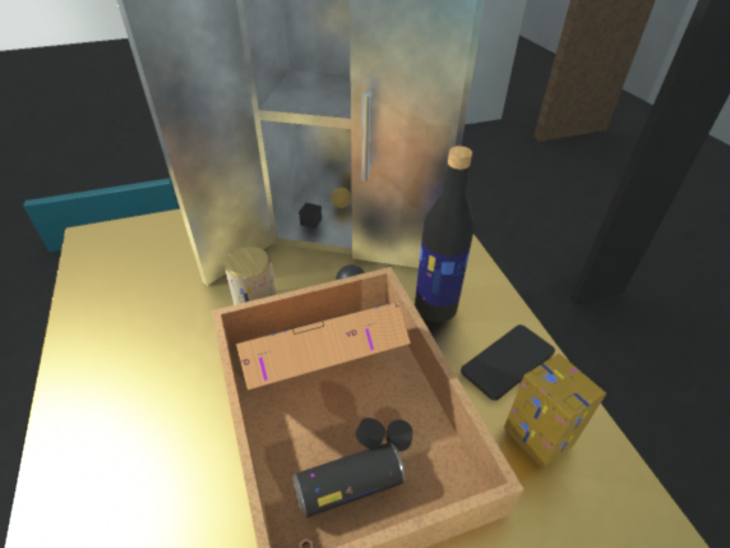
Prompt: Please report the distance between the lens and the bottle at (446, 243). No need to be exact. Write numbers in words.
Response: seventy-three centimetres

Prompt: Which would the camera see as farther away: the phone at (507, 362) or the block at (310, 215)?
Response: the block

Prompt: distance from camera to the box at (322, 345)? No need to be exact. Write numbers in words.
Response: sixty-two centimetres

